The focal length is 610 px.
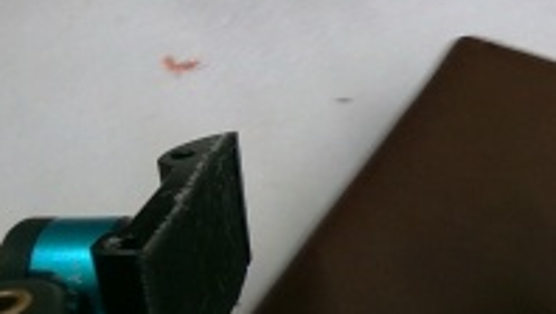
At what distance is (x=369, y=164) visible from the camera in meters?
0.133

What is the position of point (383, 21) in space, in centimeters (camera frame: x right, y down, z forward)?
(3.5, -4.5, 20.2)

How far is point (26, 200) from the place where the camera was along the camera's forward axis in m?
0.171

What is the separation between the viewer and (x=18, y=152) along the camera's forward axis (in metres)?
0.182

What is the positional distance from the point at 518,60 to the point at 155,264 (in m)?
0.107

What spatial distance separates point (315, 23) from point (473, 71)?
0.072 metres

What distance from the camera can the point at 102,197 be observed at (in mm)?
169

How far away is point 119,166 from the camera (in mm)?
174

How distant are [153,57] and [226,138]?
4.05 inches

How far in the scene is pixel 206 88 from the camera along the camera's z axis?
0.190m

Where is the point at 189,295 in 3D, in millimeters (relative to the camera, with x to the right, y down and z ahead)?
(-12, 19, 85)

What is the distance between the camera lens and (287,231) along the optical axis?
0.508 ft

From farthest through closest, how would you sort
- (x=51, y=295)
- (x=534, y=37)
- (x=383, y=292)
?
(x=534, y=37)
(x=383, y=292)
(x=51, y=295)

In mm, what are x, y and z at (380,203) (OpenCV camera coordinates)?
(21, 10, 124)

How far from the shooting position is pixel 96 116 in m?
0.187

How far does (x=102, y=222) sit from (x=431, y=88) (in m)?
0.087

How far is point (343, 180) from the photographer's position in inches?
6.41

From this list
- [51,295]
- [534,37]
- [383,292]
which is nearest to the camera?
[51,295]

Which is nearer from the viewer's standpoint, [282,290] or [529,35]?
[282,290]

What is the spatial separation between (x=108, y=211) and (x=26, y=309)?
0.094 m

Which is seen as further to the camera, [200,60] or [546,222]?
[200,60]

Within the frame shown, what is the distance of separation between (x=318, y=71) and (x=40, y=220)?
4.47 inches

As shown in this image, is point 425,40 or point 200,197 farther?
point 425,40
